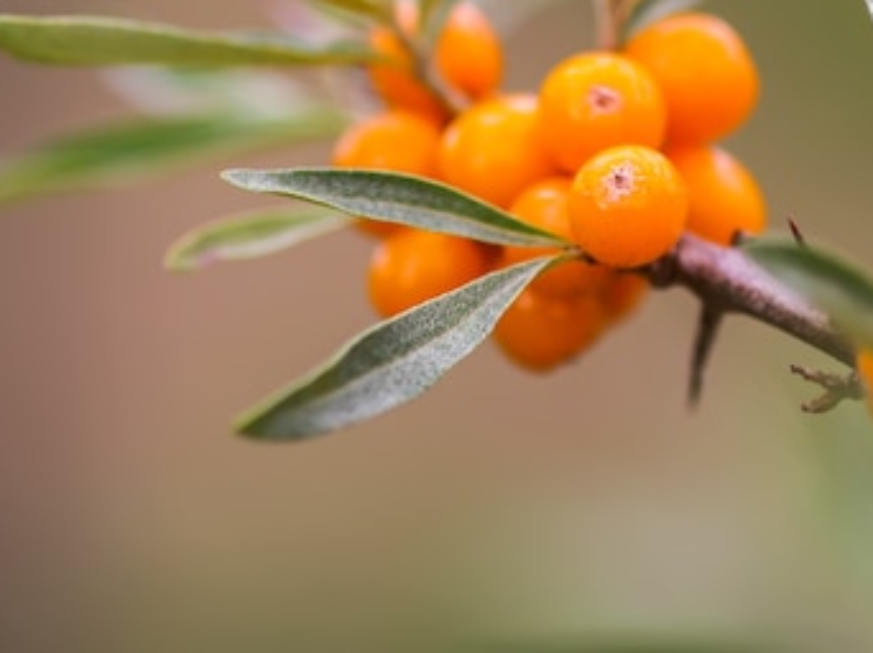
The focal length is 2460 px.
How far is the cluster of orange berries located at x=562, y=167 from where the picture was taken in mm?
152 mm

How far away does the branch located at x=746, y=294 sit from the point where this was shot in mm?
142 mm

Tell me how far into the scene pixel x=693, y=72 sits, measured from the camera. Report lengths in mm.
154 mm

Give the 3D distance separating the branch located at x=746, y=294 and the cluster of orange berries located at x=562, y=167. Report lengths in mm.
17 mm

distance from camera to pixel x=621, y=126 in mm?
147 mm

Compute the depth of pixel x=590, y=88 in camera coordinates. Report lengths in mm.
147 mm

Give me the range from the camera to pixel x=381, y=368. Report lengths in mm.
136 mm

